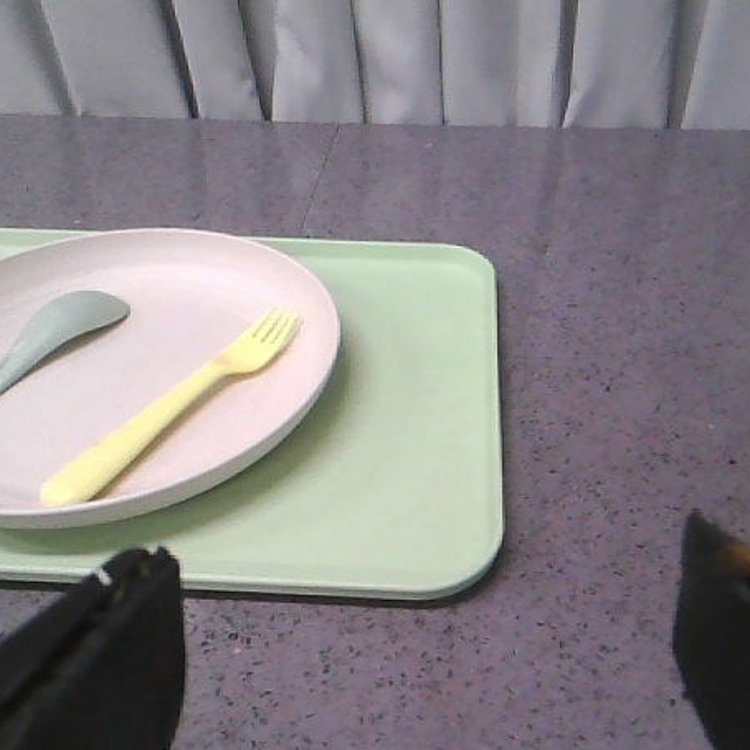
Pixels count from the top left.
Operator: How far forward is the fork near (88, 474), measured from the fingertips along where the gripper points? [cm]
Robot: around 21.9 cm
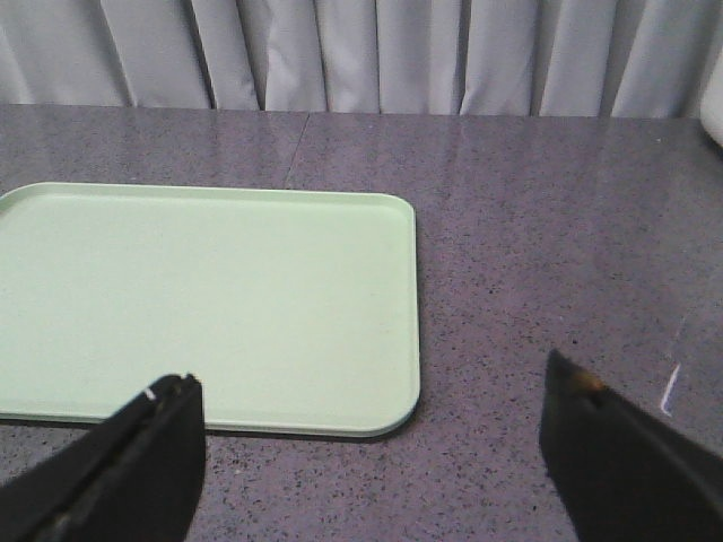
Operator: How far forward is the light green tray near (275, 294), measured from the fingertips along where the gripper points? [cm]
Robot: around 28.2 cm
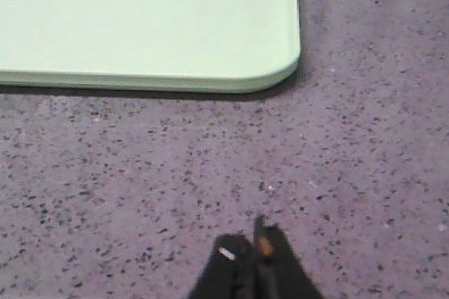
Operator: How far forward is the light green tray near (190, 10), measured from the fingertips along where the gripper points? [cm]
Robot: around 28.0 cm
